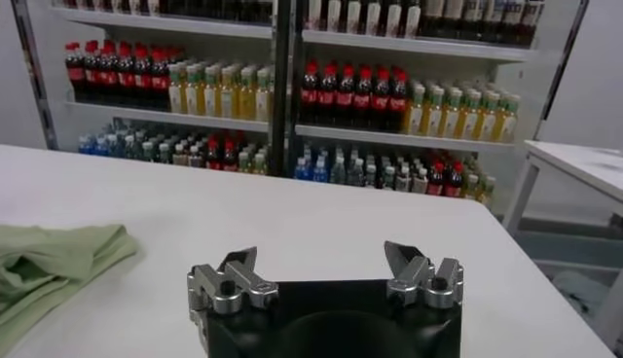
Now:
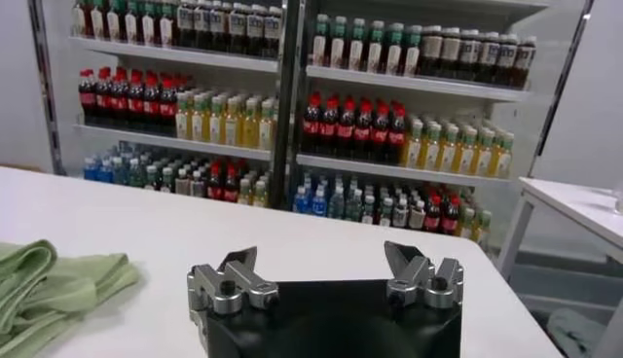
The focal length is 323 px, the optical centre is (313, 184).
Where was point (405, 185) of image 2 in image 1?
[407, 153]
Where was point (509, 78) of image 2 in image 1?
[515, 36]
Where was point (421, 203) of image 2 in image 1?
[424, 171]
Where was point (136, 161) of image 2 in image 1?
[132, 137]
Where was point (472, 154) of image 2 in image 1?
[476, 118]
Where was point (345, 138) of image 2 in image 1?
[344, 106]
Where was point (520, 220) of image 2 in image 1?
[525, 184]
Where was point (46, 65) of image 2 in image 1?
[29, 39]
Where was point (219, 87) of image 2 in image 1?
[212, 57]
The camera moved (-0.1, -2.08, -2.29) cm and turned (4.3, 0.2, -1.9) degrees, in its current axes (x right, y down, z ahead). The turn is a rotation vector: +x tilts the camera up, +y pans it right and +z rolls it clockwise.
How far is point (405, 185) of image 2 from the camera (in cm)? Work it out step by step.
Same point in image 1: (407, 153)
Lens distortion: small
Corrected for the turn = (407, 153) rotated by (-4.3, -0.2, 1.9) degrees = (406, 180)
Shift in y = 180 - 185 = -5 px, too small to triangulate
Depth ~ 157.9 cm
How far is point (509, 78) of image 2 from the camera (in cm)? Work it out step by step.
Same point in image 1: (515, 36)
Lens distortion: small
Corrected for the turn = (515, 36) rotated by (-4.3, -0.2, 1.9) degrees = (512, 71)
Shift in y = 71 - 78 = -7 px, too small to triangulate
Depth ~ 125.9 cm
